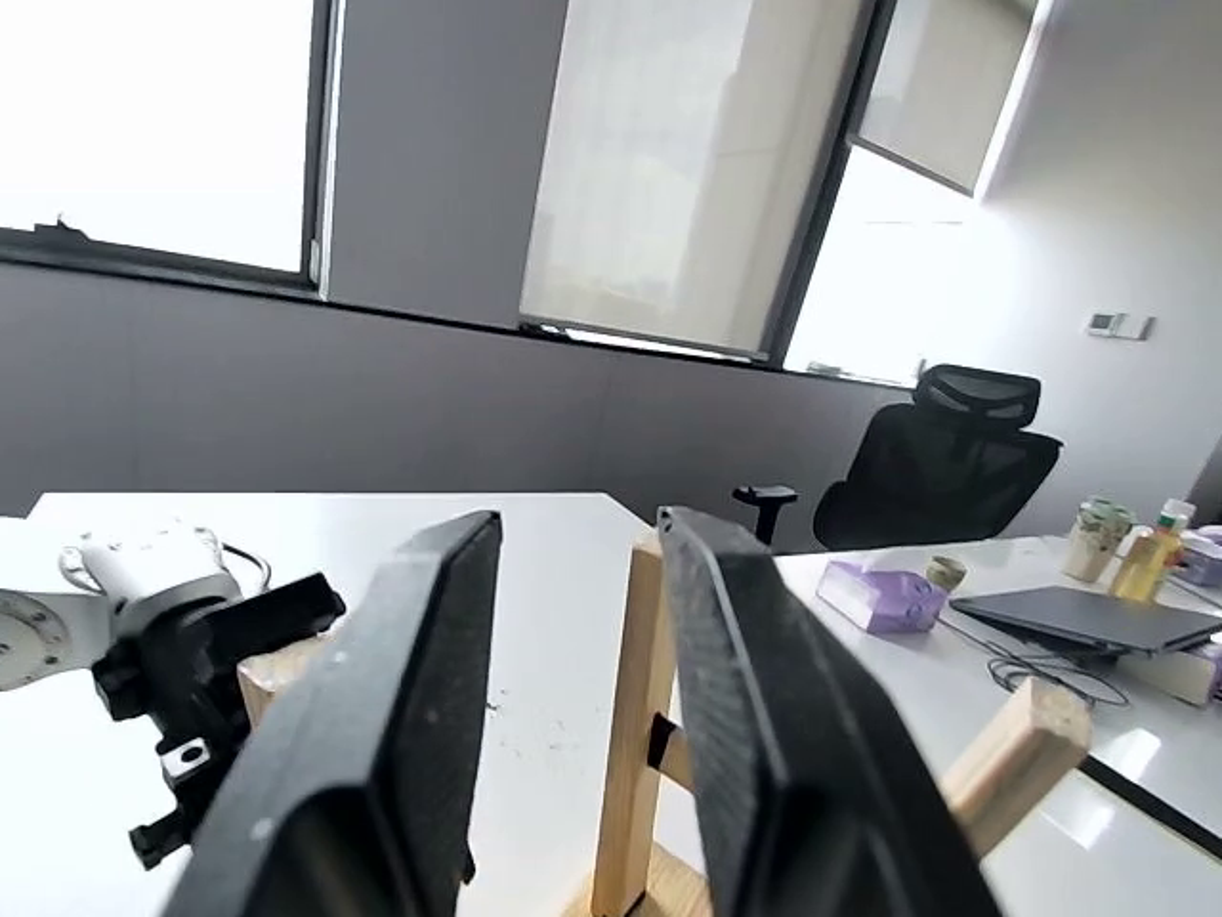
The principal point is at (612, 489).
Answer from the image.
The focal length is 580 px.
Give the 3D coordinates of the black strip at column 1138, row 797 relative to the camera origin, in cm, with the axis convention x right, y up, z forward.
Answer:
(50.0, -28.1, 52.4)
